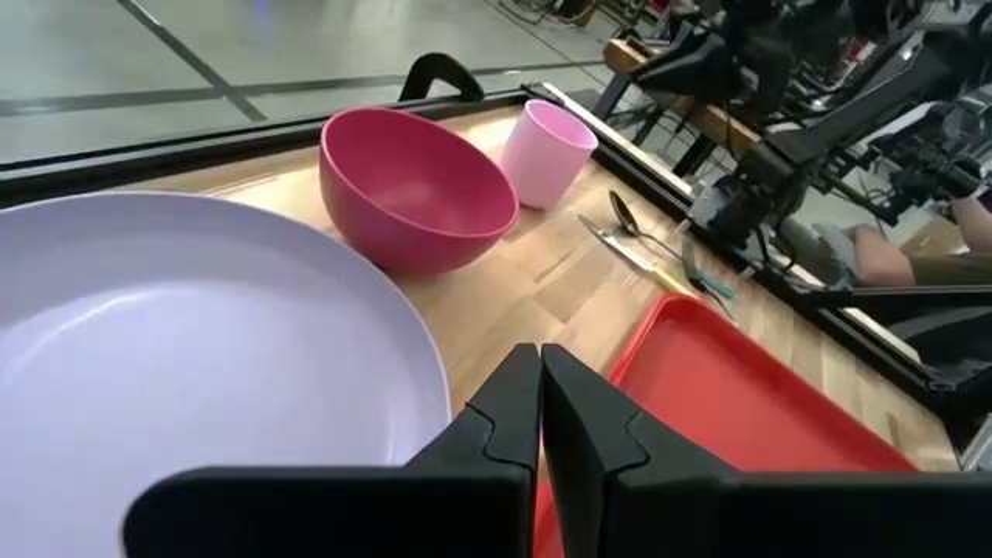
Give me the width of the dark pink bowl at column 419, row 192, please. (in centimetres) 14.0 cm
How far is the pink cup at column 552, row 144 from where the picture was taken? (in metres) 0.499 m
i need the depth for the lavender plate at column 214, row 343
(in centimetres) 27.9 cm
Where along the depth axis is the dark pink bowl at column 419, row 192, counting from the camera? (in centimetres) 43.1 cm
